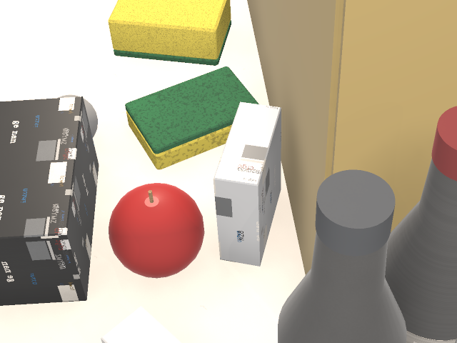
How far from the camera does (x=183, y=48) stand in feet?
2.364

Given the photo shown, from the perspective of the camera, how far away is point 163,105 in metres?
0.660

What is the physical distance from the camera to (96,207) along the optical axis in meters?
0.622

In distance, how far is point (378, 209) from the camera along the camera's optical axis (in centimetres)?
31.1

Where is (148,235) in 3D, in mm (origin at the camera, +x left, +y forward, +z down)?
(52, 534, 42)

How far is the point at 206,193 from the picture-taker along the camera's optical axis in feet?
2.059

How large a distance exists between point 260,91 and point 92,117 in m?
0.149

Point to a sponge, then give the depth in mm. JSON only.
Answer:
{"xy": [187, 116], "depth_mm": 650}

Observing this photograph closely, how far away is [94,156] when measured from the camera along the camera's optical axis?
24.93 inches

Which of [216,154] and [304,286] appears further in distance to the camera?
[216,154]

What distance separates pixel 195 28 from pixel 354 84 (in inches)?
13.28

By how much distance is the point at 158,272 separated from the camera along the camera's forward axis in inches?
21.56

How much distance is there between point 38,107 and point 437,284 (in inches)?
13.02

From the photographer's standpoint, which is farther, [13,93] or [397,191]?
[13,93]

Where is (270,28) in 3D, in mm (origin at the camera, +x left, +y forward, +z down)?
(-32, 616, -108)

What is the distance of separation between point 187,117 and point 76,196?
13.6 centimetres

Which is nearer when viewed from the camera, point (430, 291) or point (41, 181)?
point (430, 291)

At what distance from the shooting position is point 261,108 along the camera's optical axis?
1.844 ft
